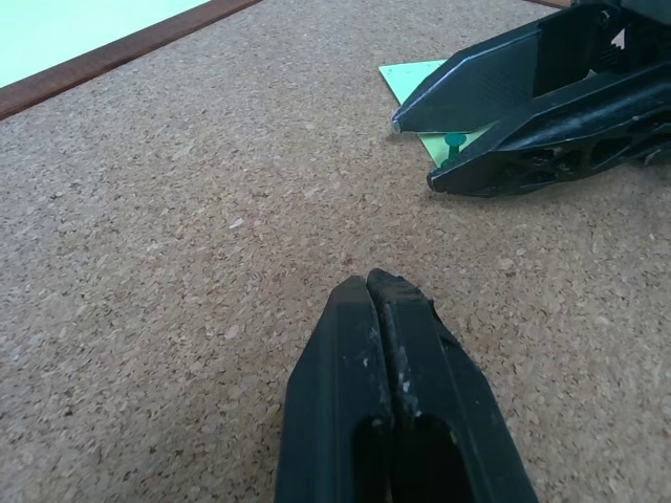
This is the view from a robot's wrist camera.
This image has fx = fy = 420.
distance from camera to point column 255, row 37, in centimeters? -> 20 cm.
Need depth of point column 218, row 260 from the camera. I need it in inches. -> 4 in.
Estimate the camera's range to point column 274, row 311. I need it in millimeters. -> 104 mm.
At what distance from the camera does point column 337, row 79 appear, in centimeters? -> 18 cm.
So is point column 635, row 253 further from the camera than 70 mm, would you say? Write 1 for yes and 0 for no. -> 1
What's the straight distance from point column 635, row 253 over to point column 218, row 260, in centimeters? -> 12 cm.
